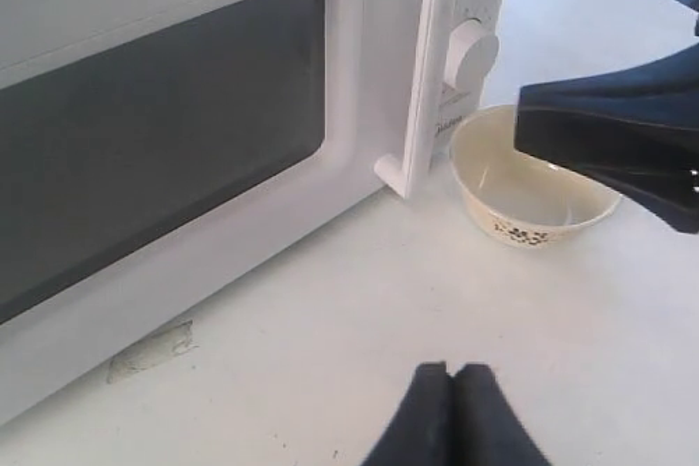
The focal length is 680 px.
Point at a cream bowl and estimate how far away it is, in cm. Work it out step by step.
Pixel: (537, 193)
Opposite edges: (455, 132), (574, 234)
Span in the image = √((574 - 455)² + (234 - 132)²) = 157 px
Real span ≈ 11.2 cm
Depth = focal length × real span / span in the image = 680 × 11.2 / 157 = 48.5 cm
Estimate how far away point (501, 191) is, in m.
0.527
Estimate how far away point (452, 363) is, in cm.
42.5
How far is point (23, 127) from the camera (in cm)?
24.9
